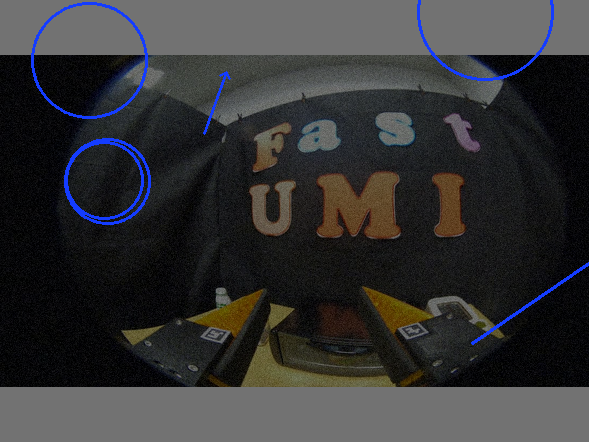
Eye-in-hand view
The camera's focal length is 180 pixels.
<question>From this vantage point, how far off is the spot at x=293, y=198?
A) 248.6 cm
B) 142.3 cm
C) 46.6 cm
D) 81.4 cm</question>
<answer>D</answer>
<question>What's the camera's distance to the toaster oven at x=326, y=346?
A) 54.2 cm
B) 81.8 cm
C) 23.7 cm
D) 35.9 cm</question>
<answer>C</answer>
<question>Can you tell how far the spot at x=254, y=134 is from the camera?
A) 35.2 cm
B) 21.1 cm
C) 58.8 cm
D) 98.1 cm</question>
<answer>D</answer>
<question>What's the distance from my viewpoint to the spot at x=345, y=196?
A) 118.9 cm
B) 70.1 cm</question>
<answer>B</answer>
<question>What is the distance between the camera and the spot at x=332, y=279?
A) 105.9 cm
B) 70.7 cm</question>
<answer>B</answer>
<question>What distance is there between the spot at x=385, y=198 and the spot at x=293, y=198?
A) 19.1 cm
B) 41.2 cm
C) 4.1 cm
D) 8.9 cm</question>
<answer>B</answer>
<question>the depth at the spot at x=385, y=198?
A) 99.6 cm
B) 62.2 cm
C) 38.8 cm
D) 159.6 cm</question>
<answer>B</answer>
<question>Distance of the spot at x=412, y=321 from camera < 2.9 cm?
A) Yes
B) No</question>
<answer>B</answer>
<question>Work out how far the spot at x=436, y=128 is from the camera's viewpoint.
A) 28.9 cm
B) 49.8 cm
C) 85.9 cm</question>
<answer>B</answer>
